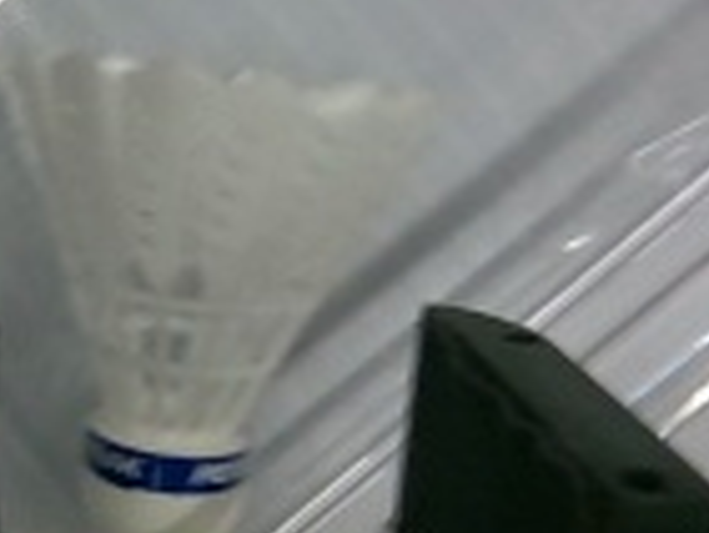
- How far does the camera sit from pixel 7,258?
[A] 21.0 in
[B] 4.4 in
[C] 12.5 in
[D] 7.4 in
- D
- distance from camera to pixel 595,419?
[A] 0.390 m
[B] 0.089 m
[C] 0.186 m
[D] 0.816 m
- B
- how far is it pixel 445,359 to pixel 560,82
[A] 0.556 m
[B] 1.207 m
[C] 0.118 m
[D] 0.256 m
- C
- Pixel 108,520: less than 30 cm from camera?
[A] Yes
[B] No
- A
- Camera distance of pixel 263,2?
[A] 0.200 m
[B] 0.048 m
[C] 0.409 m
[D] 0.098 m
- A
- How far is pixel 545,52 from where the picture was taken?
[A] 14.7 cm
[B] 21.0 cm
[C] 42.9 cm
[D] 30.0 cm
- B
